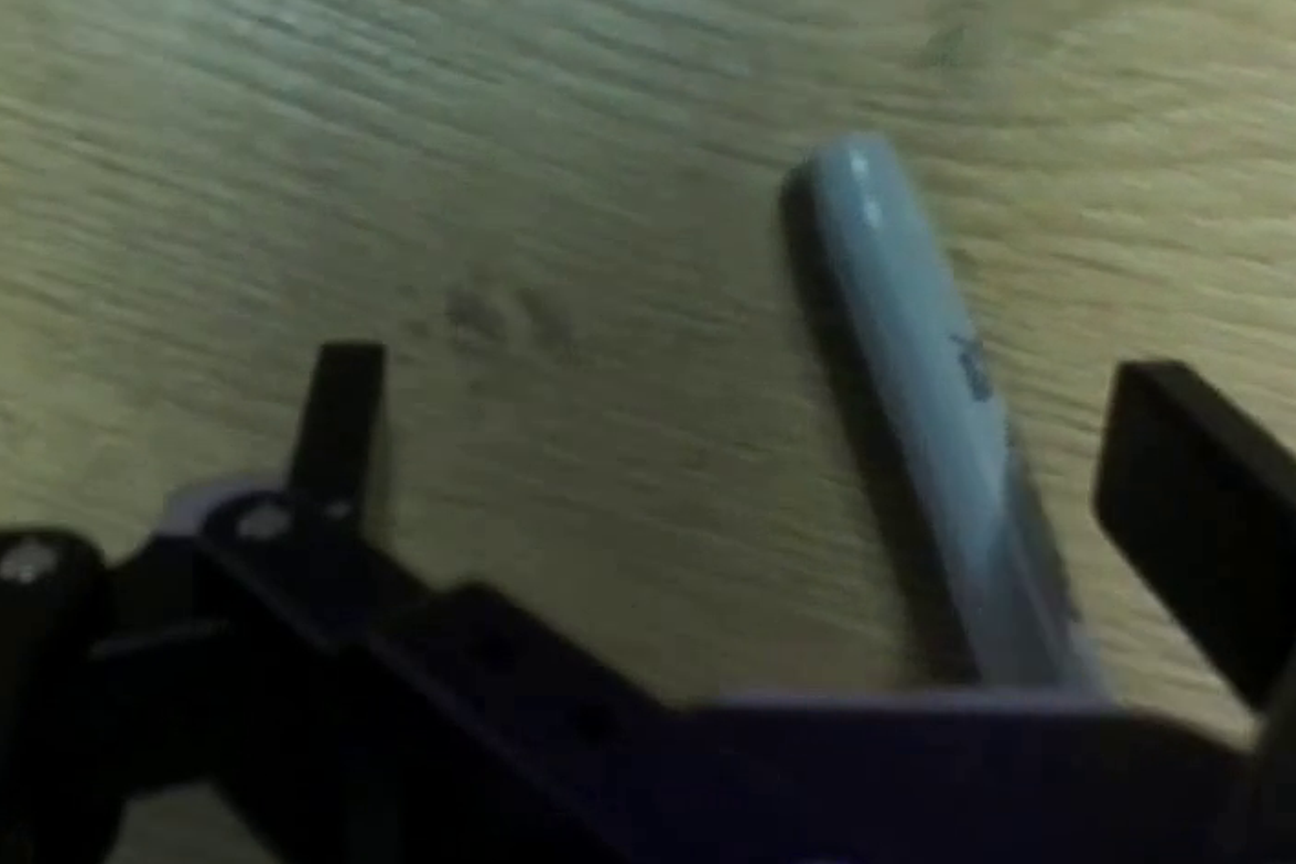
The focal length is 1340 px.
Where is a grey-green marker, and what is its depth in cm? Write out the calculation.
Pixel: (883, 255)
Edge pixels: (901, 445), (1003, 405)
Size in the image = sqrt((1003 - 901)**2 + (445 - 405)**2) = 110 px
True size ~ 1.4 cm
Depth = focal length * true size / size in the image = 1340 * 1.4 / 110 = 17.1 cm
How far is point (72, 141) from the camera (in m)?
0.188
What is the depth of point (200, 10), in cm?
19.0
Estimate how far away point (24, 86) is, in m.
0.188
